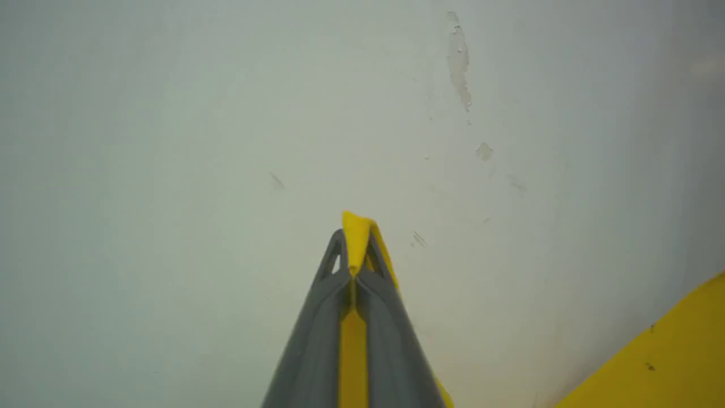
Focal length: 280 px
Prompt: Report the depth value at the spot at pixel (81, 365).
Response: About 17.2 cm.

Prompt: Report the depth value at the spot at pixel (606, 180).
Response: About 29.3 cm.

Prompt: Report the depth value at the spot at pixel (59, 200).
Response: About 17.4 cm.

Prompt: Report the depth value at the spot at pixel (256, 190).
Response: About 20.3 cm.

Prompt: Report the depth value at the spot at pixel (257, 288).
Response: About 19.9 cm.

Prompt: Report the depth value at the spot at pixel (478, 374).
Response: About 23.2 cm.

